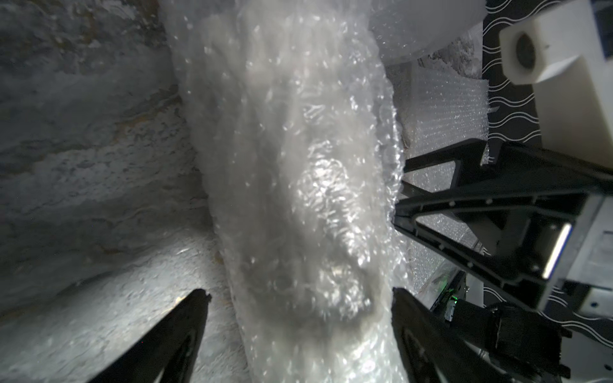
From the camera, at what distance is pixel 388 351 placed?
10.6 cm

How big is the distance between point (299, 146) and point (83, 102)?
0.322 ft

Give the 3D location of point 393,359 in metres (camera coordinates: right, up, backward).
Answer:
(0.046, -0.084, -0.109)

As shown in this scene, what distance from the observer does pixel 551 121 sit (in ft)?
0.429

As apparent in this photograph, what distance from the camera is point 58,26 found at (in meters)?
0.087

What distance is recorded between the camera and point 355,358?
9.7cm

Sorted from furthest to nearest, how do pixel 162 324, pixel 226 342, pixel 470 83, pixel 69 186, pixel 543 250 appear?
pixel 470 83
pixel 226 342
pixel 543 250
pixel 69 186
pixel 162 324

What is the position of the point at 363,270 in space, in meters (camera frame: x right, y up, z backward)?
(0.028, -0.037, -0.098)

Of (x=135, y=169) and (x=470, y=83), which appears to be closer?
(x=135, y=169)

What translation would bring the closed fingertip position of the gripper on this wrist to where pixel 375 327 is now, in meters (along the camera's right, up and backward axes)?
(0.034, -0.013, -0.005)

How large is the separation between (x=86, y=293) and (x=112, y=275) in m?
0.011

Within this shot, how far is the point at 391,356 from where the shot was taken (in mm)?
108

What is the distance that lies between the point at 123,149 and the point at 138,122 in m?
0.014

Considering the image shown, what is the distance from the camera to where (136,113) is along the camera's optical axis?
0.105 m

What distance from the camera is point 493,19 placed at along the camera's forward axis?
0.491 meters

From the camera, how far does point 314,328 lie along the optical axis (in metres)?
0.092

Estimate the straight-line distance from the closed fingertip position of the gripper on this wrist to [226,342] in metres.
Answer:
0.082

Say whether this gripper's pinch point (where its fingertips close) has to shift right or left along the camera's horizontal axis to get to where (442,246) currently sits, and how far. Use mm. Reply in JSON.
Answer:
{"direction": "right", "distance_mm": 91}

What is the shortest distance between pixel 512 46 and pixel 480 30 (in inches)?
19.27

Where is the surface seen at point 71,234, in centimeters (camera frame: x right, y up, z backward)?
(-10.1, -2.1, -9.4)

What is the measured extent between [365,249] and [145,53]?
0.455ft

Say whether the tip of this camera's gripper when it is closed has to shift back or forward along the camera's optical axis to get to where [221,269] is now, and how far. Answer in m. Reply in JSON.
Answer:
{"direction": "forward", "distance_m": 0.040}

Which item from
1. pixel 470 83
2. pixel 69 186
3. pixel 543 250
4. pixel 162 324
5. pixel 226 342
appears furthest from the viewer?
pixel 470 83

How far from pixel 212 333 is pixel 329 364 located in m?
0.081

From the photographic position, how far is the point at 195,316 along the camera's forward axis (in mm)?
85

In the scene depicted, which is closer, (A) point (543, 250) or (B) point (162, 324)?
(B) point (162, 324)

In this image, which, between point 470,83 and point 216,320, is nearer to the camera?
point 216,320
